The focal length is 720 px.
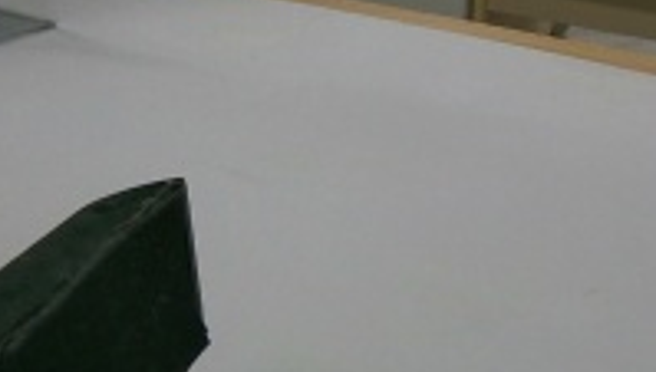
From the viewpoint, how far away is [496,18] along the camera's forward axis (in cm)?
156.5

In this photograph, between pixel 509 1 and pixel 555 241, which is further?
pixel 509 1

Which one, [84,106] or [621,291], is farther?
[84,106]

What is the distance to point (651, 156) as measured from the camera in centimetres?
30.5

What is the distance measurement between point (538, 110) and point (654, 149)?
64 millimetres

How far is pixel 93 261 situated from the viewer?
7.6cm

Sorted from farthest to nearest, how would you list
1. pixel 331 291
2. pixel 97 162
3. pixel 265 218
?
pixel 97 162
pixel 265 218
pixel 331 291

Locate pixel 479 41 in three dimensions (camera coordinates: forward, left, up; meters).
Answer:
(0.443, -0.097, 0.092)

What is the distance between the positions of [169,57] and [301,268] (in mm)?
221

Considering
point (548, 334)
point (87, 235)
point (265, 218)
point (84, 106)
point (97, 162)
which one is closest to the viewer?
point (87, 235)

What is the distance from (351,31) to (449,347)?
29.5 cm

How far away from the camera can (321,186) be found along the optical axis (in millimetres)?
295

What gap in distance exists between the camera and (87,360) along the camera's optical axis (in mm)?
74

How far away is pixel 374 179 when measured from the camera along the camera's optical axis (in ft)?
0.97

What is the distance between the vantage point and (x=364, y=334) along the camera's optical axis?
8.54 inches

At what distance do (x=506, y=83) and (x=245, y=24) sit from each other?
0.18 m

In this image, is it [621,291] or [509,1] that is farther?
[509,1]

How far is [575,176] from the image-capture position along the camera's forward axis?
11.50 inches

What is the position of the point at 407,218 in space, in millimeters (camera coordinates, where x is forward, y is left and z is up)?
(270, -31, -12)

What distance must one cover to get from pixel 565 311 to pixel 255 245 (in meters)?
0.11

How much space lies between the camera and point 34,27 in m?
0.47

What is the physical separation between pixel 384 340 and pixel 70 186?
0.495 feet

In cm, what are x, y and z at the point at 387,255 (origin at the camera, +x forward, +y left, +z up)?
(25.1, -2.2, -2.4)
